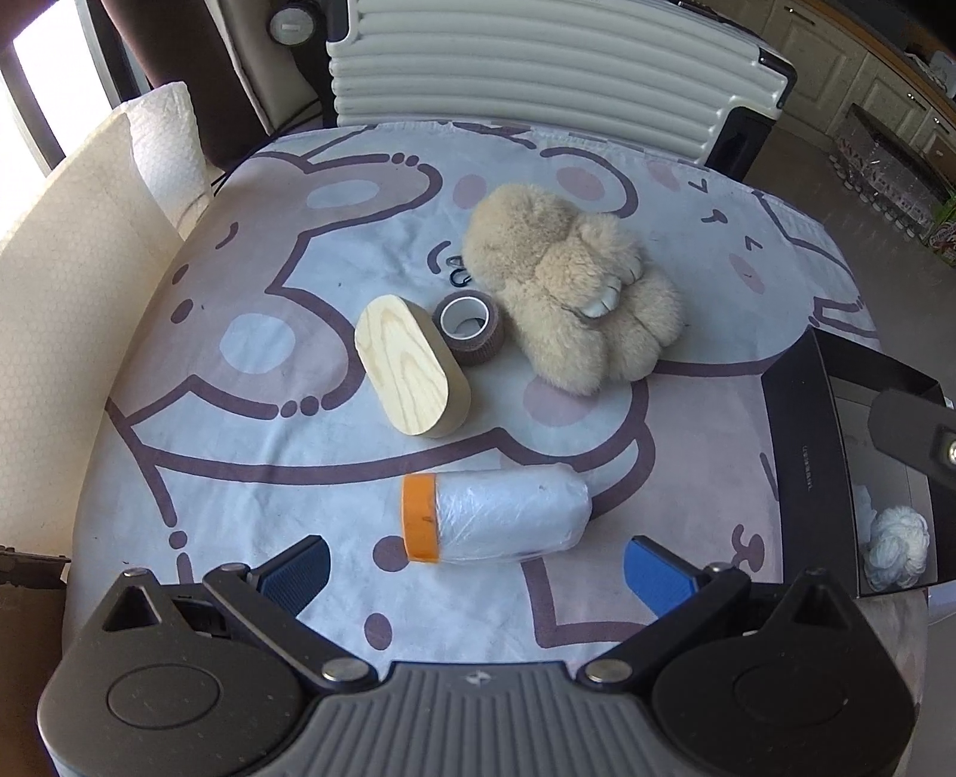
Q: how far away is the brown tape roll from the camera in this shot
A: 26.2 cm
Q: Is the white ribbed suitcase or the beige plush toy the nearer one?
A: the beige plush toy
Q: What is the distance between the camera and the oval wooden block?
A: 23.9 cm
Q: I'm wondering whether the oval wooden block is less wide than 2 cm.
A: no
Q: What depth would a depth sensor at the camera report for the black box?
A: 24.3 cm
